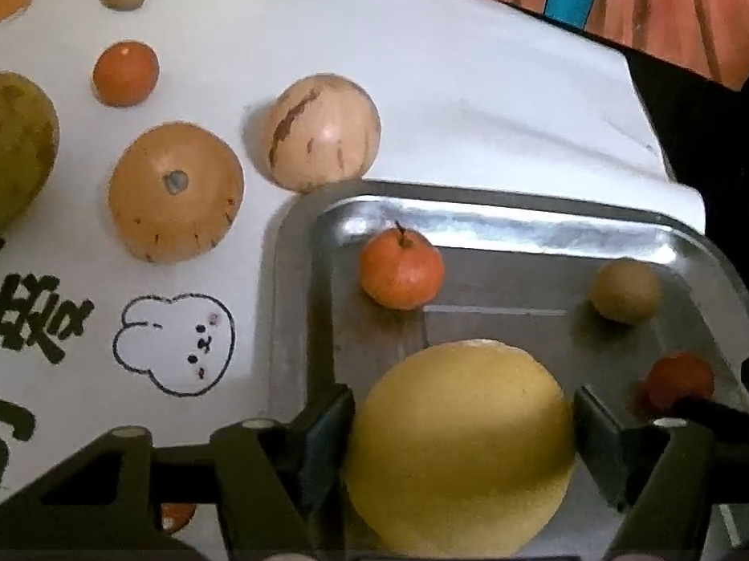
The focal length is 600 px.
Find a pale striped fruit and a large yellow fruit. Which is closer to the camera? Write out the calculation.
Pale striped fruit: at (320, 132), depth ≈ 22.1 cm
Large yellow fruit: at (459, 447), depth ≈ 11.9 cm
Compare the depths: 11.9 < 22.1
Closer to the camera: large yellow fruit
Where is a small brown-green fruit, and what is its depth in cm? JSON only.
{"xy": [625, 290], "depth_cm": 22.6}
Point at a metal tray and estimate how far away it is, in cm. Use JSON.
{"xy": [523, 222], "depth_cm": 25.2}
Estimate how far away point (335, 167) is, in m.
0.228
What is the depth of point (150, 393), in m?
0.158
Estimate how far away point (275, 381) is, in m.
0.172
